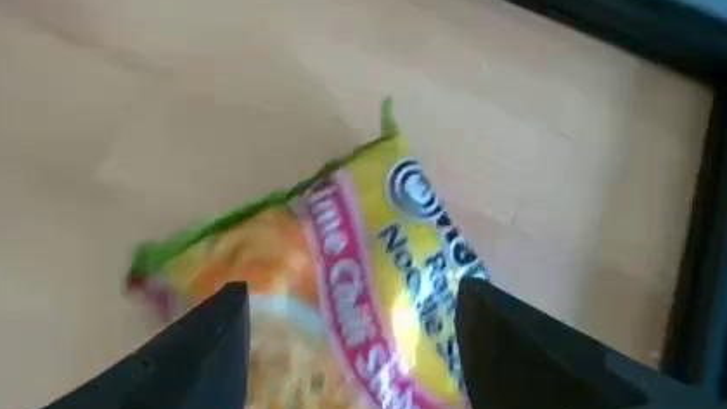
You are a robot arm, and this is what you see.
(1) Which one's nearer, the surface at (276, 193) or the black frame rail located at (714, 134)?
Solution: the surface at (276, 193)
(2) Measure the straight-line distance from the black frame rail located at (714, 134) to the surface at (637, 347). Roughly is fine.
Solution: 10 cm
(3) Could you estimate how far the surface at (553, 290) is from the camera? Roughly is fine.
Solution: 23 cm
